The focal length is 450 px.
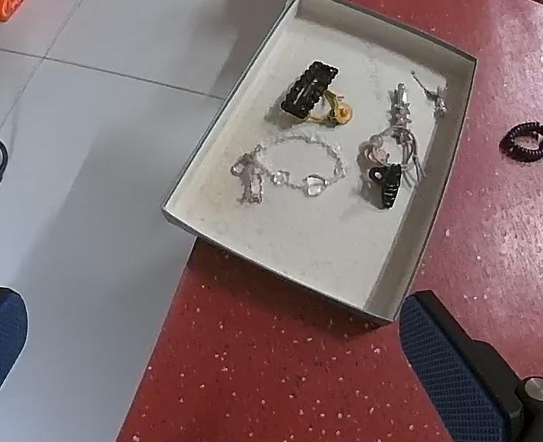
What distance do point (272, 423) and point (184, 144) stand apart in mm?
798

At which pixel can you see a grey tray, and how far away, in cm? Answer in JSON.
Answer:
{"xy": [456, 132], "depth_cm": 40.1}

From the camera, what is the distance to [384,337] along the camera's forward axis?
1.183ft

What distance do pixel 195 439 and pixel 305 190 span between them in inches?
9.16

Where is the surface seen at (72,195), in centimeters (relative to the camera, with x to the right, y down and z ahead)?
(-46.7, -5.3, 97.9)

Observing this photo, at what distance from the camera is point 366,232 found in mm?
386

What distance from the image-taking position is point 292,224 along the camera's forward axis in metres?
0.386

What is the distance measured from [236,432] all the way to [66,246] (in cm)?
75.4

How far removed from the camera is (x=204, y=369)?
1.146 ft

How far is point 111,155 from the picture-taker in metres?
1.015

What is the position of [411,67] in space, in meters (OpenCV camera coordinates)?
(0.155, -0.159, 0.445)

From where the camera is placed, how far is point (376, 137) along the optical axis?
403mm

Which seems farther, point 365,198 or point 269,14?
point 269,14

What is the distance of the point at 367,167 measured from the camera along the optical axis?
0.405m

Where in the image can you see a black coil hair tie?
(525, 142)

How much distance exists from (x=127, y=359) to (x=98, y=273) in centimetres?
20.0

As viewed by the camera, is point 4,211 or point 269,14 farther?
point 269,14

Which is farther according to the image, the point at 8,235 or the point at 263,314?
the point at 8,235

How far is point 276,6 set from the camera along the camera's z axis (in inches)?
46.41
